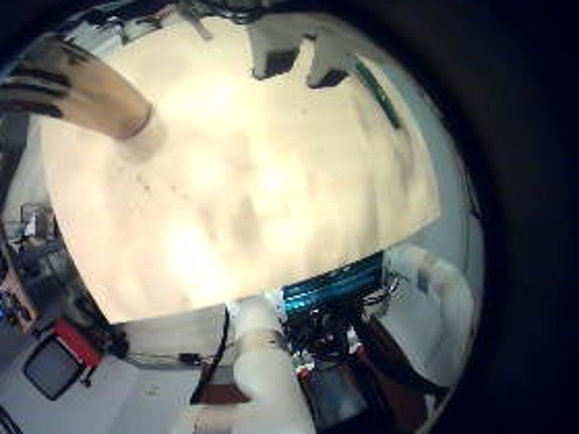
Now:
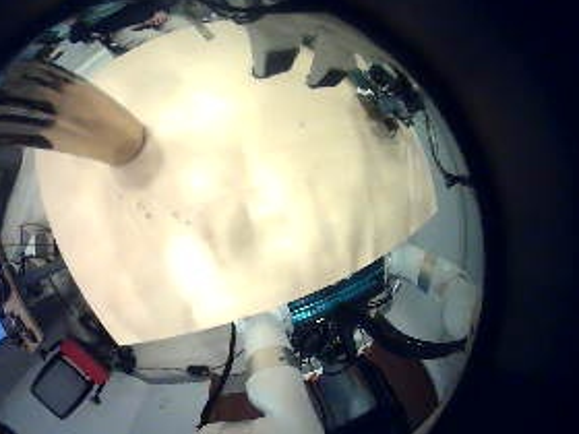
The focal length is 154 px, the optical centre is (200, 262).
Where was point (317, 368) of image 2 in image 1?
[308, 363]
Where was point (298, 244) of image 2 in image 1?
[297, 230]
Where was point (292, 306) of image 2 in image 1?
[287, 293]
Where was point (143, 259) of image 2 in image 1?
[142, 235]
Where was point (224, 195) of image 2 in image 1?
[226, 175]
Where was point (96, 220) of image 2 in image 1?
[97, 194]
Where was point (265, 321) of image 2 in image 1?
[259, 304]
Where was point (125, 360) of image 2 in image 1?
[118, 345]
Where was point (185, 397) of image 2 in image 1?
[174, 385]
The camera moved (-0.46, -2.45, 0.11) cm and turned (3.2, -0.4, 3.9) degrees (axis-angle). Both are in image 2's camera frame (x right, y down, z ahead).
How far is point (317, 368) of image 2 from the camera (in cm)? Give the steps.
Same point in image 1: (308, 363)
Lens distortion: too large to triangulate
Estimated depth ≈ 39.5 cm
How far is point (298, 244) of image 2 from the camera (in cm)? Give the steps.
Same point in image 1: (297, 230)
Lens distortion: too large to triangulate
Estimated depth ≈ 25.2 cm
